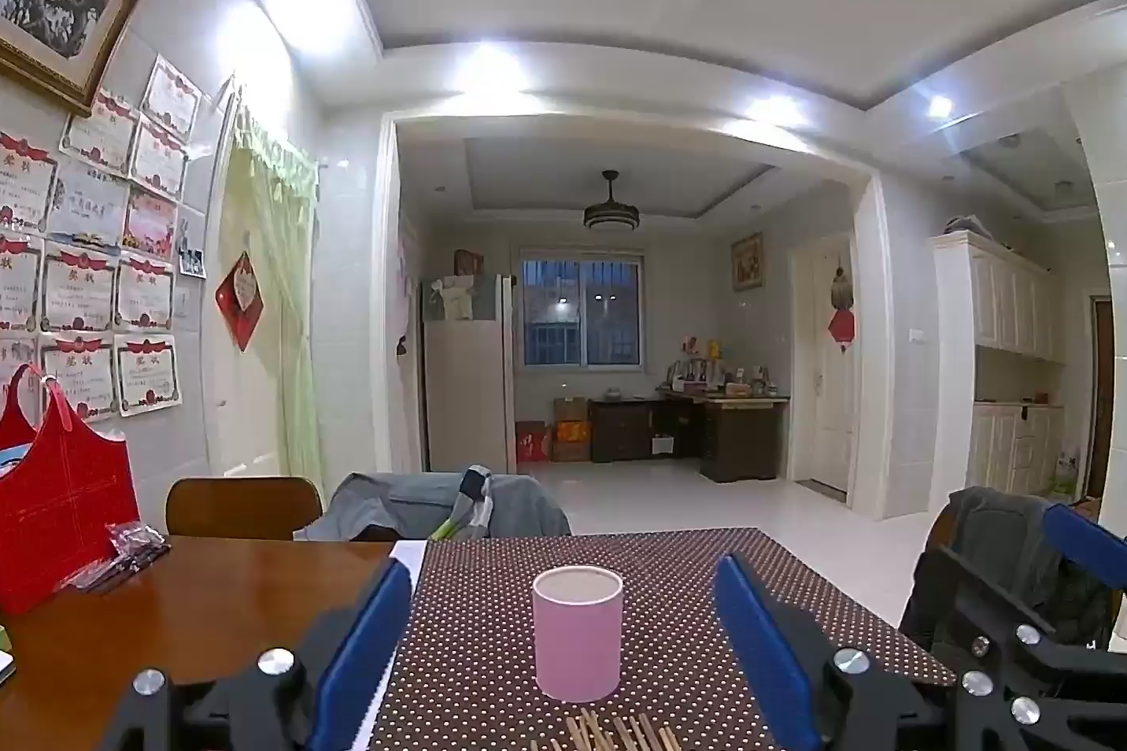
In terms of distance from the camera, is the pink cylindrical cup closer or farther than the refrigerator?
Closer.

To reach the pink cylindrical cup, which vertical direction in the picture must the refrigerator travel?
Down.

